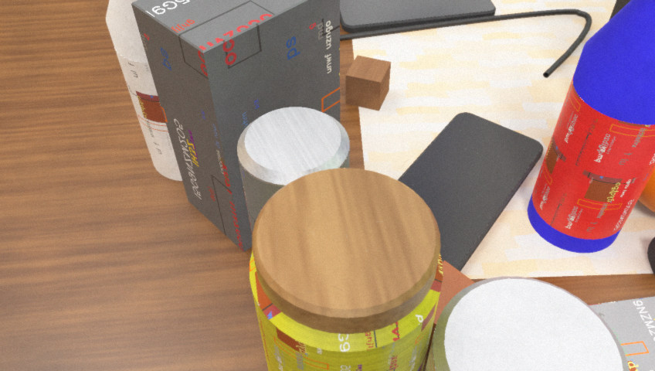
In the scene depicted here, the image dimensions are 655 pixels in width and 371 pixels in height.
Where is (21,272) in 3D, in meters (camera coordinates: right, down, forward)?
(-0.202, 0.057, 0.387)

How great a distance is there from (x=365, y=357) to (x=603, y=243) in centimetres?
24.1

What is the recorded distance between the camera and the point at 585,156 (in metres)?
0.336

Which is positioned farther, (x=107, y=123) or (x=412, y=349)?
(x=107, y=123)

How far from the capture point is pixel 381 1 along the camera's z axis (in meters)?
0.596

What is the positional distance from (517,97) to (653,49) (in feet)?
0.707

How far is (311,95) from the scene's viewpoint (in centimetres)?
35.6

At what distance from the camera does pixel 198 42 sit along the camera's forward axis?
0.283 m

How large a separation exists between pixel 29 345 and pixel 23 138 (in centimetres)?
19.7

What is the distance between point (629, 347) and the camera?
326 millimetres

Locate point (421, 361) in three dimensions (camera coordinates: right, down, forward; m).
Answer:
(0.040, 0.075, 0.251)

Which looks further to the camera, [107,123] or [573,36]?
[573,36]

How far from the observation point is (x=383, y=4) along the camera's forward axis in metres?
0.593

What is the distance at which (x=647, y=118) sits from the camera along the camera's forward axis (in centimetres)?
30.4

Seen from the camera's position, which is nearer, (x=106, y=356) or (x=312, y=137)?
(x=312, y=137)

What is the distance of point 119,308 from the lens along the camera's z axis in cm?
36.8

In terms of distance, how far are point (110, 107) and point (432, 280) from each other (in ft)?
1.243

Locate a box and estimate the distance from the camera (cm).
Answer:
[235, 83], 30.5 cm
